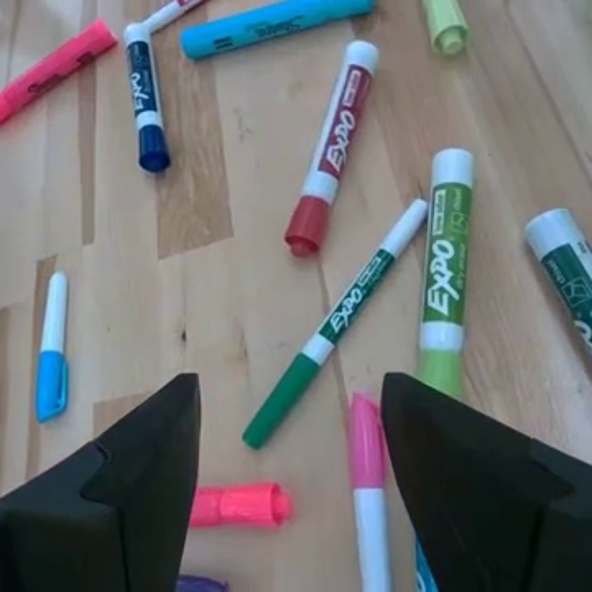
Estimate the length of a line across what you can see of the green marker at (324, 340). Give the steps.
Actual size ≈ 13.4 cm
Edge pixels: (250, 444), (424, 201)
Apparent size = √((424 - 250)² + (444 - 201)²) = 299 px
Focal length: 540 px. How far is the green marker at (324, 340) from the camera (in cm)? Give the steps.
Distance from the camera = focal length · actual size / apparent size = 540 · 13.4 / 299 = 24.2 cm
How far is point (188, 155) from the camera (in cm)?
31.7
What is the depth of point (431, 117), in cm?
26.4
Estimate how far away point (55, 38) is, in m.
0.417
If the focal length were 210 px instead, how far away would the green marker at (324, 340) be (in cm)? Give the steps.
Distance from the camera = focal length · actual size / apparent size = 210 · 13.4 / 299 = 9.4 cm
